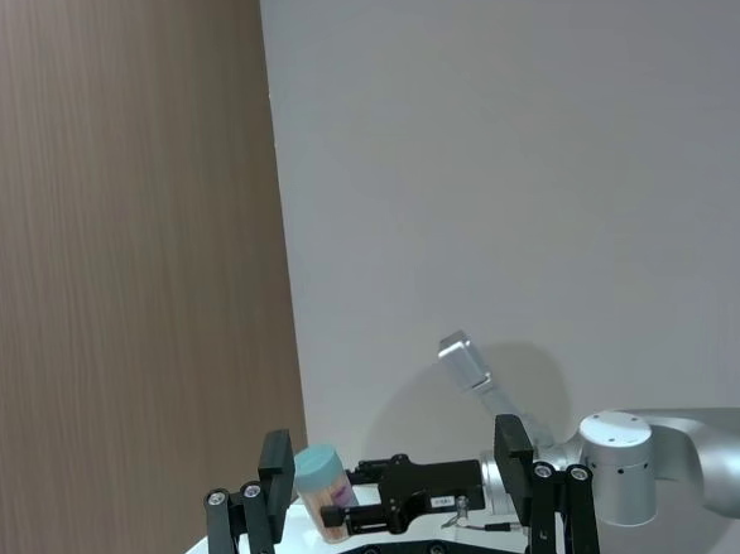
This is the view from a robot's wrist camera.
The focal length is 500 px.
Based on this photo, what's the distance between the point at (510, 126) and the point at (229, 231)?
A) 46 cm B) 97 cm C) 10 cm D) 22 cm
A) 46 cm
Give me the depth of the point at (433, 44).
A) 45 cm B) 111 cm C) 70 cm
C) 70 cm
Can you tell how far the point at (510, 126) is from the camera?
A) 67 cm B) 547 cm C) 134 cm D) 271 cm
A) 67 cm
